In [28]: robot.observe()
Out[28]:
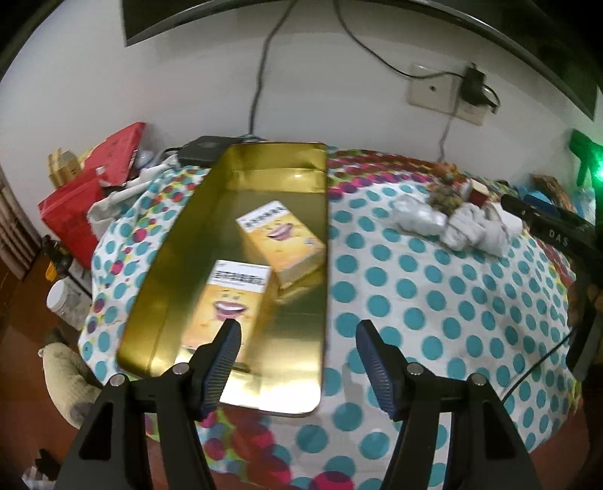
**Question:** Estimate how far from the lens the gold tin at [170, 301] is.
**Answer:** Approximately 207 mm.

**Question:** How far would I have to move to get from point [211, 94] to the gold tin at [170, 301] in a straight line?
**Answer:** Just about 417 mm.

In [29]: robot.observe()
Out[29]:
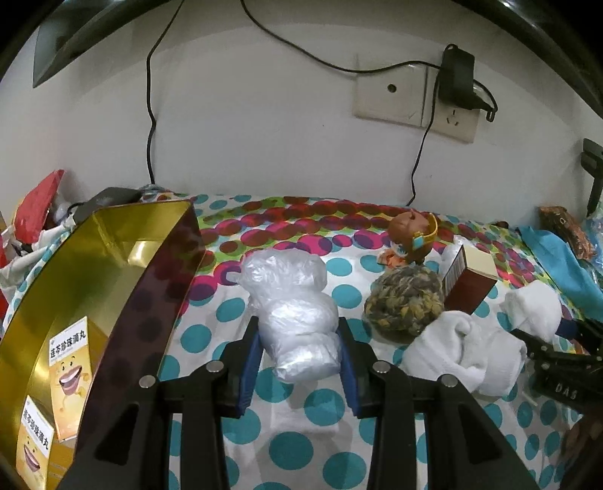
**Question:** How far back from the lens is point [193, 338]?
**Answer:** Depth: 150 mm.

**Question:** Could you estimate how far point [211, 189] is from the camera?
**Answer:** Its depth is about 317 mm.

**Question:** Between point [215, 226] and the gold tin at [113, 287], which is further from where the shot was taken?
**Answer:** I think point [215, 226].

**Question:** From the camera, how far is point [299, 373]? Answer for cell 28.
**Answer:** The camera is 172 mm from point [299, 373].

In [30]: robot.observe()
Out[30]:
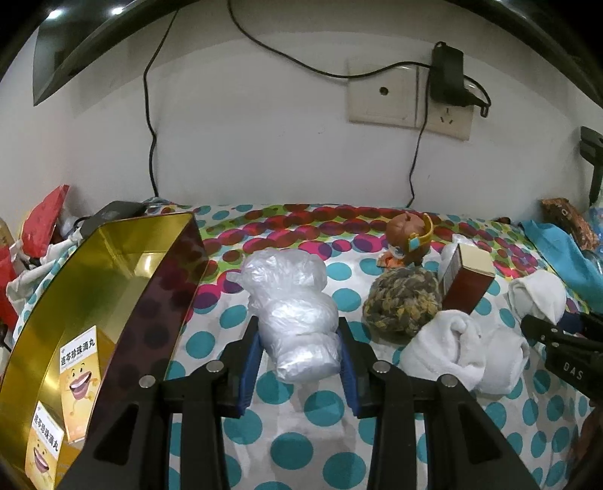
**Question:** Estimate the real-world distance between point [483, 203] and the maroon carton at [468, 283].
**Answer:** Somewhere around 252 mm.

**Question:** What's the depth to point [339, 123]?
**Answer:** It's about 242 mm away.

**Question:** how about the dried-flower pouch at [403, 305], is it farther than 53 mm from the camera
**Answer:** yes

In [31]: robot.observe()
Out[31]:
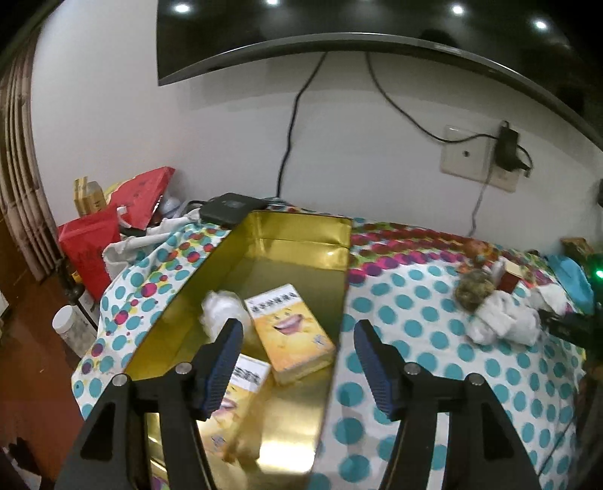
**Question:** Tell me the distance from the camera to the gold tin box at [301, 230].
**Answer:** Maybe 340 mm.

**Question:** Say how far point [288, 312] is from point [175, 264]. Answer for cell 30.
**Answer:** About 118 mm.

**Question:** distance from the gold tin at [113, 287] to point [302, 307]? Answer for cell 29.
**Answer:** It's about 205 mm.

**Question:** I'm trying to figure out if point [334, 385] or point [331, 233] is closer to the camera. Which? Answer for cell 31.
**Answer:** Going with point [334, 385].

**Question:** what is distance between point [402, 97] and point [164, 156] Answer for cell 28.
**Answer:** My estimate is 491 mm.

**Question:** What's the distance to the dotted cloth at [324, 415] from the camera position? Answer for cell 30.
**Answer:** That's 117 mm.

